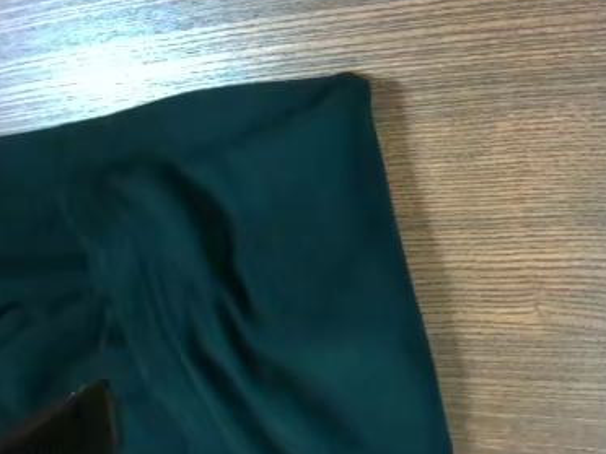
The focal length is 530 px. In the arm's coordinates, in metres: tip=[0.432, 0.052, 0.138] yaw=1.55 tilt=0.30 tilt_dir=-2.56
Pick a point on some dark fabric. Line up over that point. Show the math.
Dark fabric: pixel (149, 248)
Spot straight below the gripper: (443, 234)
Offset right in the image ≈ -0.144 m
Offset up in the image ≈ -0.011 m
Image right, in the arm's axes = (cos(yaw), sin(yaw)) = (cos(1.55), sin(1.55)) = (0.021, 1.000)
Image up, in the arm's axes = (-sin(yaw), cos(yaw)) = (-1.000, 0.021)
Move = offset right × image right + offset up × image up = -0.144 × (0.021, 1.000) + (-0.011) × (-1.000, 0.021) = (0.008, -0.144) m
Target = tip + move = (0.432, 0.052) + (0.008, -0.144) = (0.440, -0.092) m
Distance to move = √(0.008² + (-0.144)²) = 0.144 m
Already lined up (within 0.02 m)? 0.144 ≥ 0.02, so no
